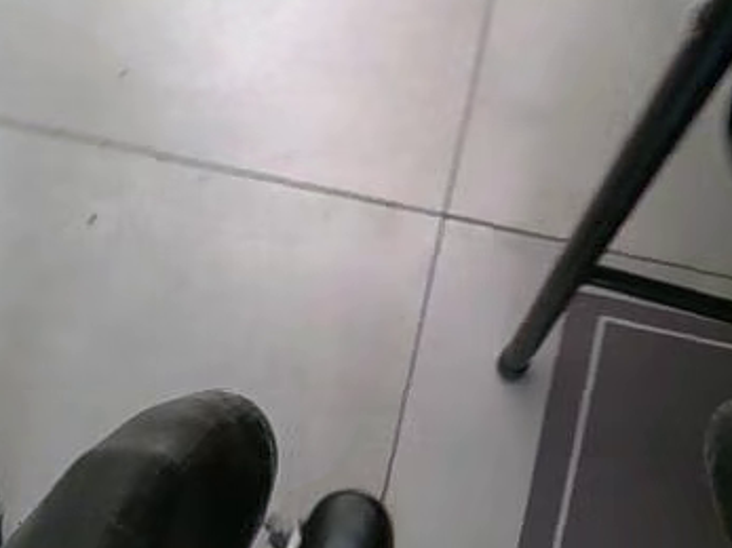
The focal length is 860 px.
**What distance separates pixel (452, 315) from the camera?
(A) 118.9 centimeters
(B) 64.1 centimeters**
B

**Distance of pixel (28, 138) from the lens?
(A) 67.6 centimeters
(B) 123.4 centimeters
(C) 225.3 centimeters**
A

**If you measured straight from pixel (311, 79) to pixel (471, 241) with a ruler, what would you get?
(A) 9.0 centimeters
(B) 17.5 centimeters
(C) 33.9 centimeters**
B

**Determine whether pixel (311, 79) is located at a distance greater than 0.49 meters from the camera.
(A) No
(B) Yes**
B

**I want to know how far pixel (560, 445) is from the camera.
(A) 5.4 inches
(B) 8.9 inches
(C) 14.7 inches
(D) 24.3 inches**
D

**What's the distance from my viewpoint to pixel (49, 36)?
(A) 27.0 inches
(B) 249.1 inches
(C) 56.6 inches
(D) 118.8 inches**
A

